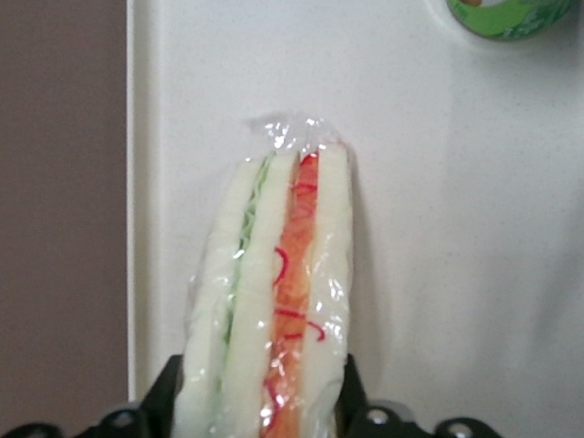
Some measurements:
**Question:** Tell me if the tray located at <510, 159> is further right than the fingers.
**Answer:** Yep.

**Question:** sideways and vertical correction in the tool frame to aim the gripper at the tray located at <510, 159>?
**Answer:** Right 95 mm / up 72 mm.

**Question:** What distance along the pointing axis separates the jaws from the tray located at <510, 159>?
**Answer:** 35 mm.

